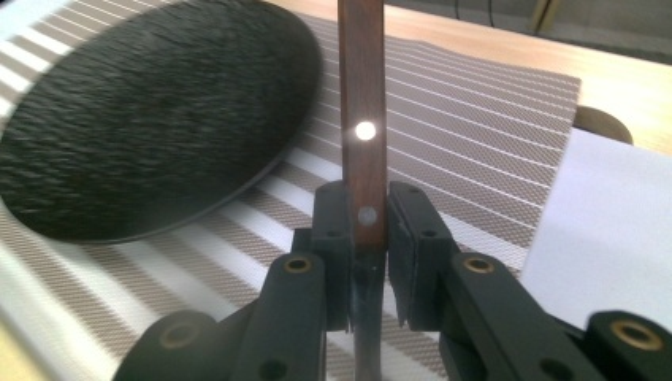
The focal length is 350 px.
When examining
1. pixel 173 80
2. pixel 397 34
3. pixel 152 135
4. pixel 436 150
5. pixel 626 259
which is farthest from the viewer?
pixel 397 34

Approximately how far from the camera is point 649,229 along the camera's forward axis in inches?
6.08

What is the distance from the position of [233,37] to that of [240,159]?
113mm

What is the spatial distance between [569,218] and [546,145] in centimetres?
4.5

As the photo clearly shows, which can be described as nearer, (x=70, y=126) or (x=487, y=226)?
(x=487, y=226)

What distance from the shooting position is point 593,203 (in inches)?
6.46

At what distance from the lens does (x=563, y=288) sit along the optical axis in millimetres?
146

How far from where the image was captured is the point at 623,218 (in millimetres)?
159

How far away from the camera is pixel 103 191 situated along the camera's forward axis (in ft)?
0.629

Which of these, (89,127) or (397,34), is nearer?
(89,127)

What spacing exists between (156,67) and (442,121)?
0.207 metres

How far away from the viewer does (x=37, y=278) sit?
179 mm

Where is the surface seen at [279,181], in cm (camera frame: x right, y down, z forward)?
(-3.1, -0.5, 19.3)

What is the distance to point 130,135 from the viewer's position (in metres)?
0.219

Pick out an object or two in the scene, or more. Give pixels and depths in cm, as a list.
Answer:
- wooden handle (362, 111): 9.1 cm

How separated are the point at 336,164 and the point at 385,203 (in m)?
0.108

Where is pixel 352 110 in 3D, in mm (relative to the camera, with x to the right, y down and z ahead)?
(5, -21, 91)

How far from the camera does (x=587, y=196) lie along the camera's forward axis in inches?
6.56
